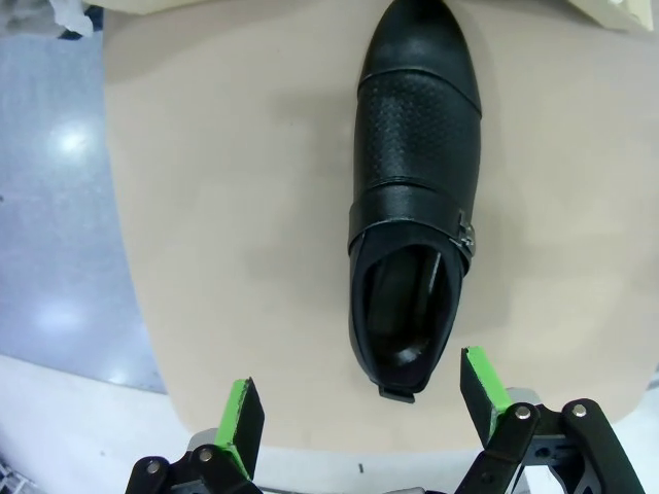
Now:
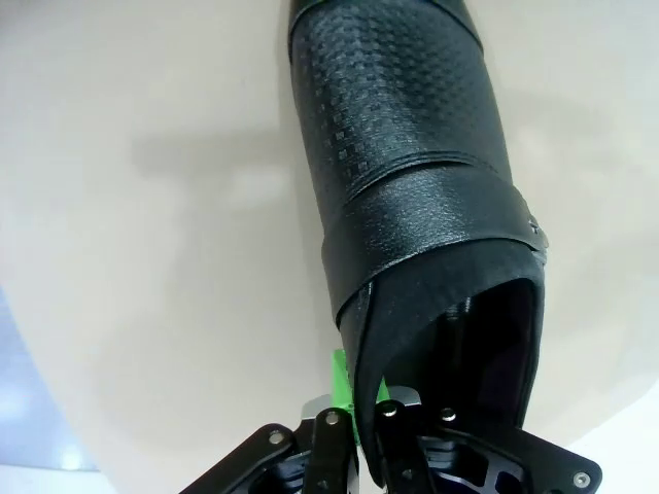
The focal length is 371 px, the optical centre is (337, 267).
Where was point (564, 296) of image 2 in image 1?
[514, 310]
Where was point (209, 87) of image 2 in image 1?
[269, 127]
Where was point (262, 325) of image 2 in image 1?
[283, 276]
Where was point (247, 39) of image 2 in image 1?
[295, 99]
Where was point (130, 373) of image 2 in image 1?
[195, 290]
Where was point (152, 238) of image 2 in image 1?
[225, 210]
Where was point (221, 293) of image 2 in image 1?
[262, 251]
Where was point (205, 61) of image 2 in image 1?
[268, 109]
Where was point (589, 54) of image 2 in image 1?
[568, 119]
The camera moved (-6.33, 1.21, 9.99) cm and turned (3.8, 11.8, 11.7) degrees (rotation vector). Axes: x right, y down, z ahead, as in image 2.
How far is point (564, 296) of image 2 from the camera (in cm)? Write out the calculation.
Same point in image 1: (514, 310)
Lens distortion: too large to triangulate
Depth by eye ≈ 23.4 cm
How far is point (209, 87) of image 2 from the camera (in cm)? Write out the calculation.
Same point in image 1: (269, 127)
Lens distortion: too large to triangulate
Depth by eye ≈ 15.0 cm
